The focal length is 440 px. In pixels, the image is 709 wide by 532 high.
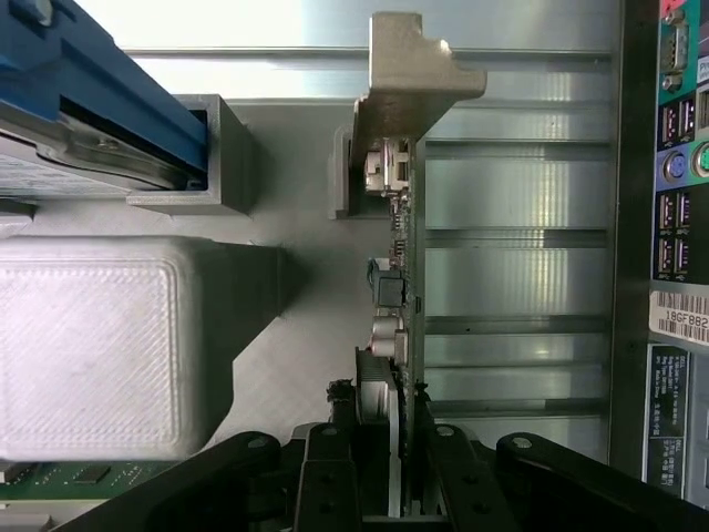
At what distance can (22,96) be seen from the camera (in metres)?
0.066

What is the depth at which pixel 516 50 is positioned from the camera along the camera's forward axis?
0.191 meters

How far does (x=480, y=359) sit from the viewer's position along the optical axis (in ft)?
0.655

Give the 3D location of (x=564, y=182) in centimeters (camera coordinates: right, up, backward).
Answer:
(9.5, 4.0, -19.5)

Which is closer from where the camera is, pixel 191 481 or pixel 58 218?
pixel 191 481

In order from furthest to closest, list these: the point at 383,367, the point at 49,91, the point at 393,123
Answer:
the point at 383,367
the point at 393,123
the point at 49,91

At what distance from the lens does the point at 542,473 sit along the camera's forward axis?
9.4 centimetres

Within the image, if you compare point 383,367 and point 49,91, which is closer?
point 49,91

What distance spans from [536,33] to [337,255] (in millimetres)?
132

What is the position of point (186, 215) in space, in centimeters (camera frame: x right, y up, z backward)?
(-7.3, 2.4, -19.0)

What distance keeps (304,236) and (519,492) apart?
0.129 meters

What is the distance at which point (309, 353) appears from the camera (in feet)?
0.639

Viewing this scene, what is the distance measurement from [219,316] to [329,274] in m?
0.131

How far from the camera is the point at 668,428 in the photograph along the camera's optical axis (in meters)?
0.186

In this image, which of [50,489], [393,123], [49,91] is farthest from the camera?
[50,489]

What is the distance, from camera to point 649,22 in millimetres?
176

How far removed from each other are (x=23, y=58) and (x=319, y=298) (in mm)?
141

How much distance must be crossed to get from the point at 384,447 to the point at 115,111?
0.105m

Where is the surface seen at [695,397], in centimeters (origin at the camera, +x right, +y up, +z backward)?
(14.7, -5.4, -18.5)

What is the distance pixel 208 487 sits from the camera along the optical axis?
3.45 inches

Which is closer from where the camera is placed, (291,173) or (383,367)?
(383,367)

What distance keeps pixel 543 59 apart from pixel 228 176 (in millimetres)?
146

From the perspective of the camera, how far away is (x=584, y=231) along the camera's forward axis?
19.6cm
